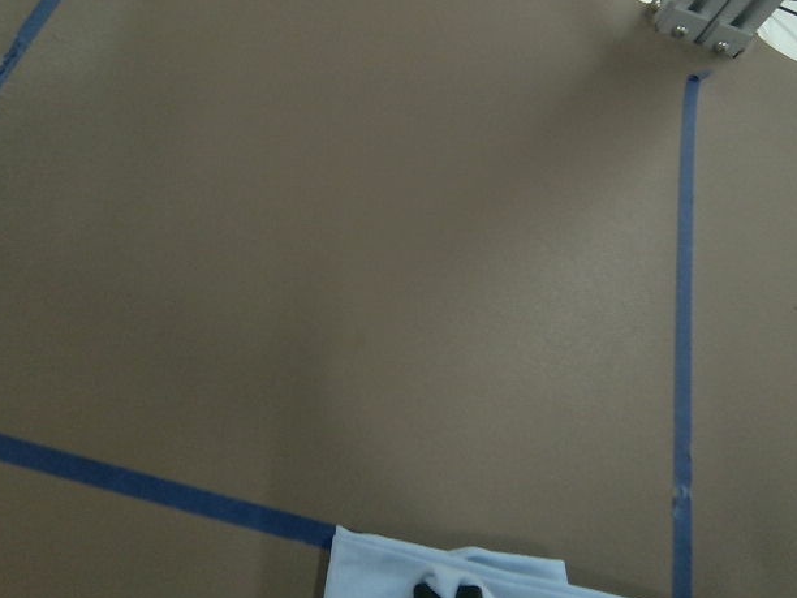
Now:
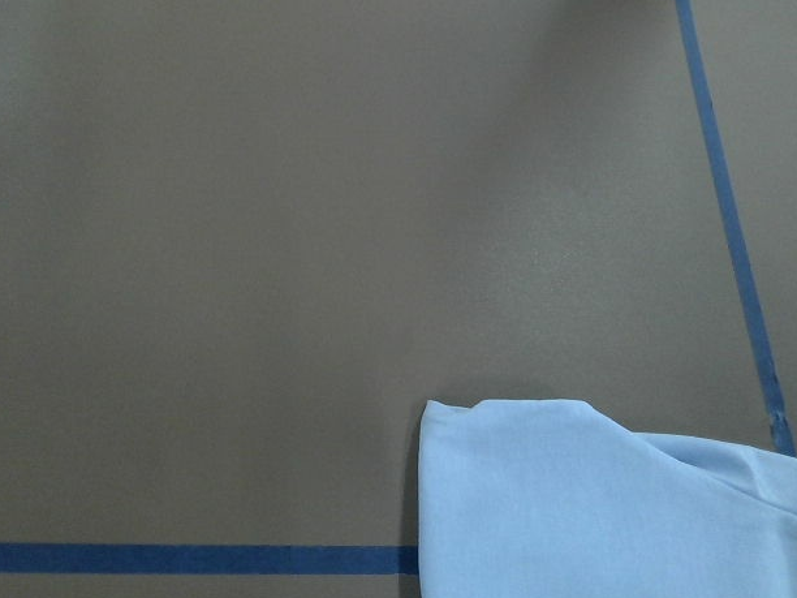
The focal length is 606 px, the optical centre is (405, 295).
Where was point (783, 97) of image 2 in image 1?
[764, 206]
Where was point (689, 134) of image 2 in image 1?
[665, 221]
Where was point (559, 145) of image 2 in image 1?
[542, 205]
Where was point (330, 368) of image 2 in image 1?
[286, 351]
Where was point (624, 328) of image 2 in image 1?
[558, 378]
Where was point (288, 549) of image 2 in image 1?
[209, 495]
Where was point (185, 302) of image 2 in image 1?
[178, 268]
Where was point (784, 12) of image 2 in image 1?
[785, 131]
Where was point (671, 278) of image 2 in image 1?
[613, 343]
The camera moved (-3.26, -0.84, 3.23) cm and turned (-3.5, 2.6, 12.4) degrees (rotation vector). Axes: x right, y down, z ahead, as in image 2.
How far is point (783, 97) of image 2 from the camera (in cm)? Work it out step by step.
In image 1: (764, 206)
Lens distortion: small
Without the rotation = (764, 206) rotated by (3.5, -2.6, -12.4) degrees = (702, 99)
Shift in x = 702 - 783 = -81 px
Pixels from centre = 702 - 405 = 297 px
Depth = (focal length * move right - pixels from centre * move ahead) / shift = (606 * (-3.26) - 297 * 3.23) / (-81) = (-1975.56 - 959.31) / (-81) = -2934.87 / (-81) = 36.2 cm
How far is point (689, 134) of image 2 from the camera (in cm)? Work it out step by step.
In image 1: (665, 221)
Lens distortion: small
Without the rotation = (665, 221) rotated by (3.5, -2.6, -12.4) degrees = (611, 134)
Shift in x = 611 - 689 = -78 px
Pixels from centre = 611 - 405 = 206 px
Depth = (focal length * move right - pixels from centre * move ahead) / shift = (606 * (-3.26) - 206 * 3.23) / (-78) = (-1975.56 - 665.38) / (-78) = -2640.94 / (-78) = 33.9 cm
